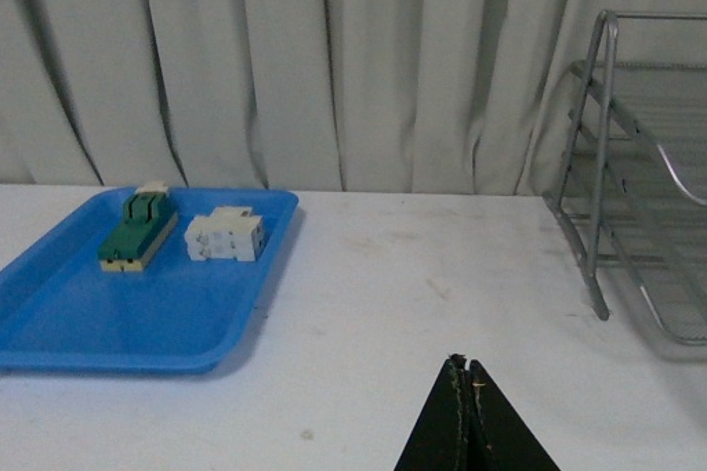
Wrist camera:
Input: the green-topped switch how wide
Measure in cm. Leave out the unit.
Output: 5.6
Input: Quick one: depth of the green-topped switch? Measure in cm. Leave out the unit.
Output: 61.7
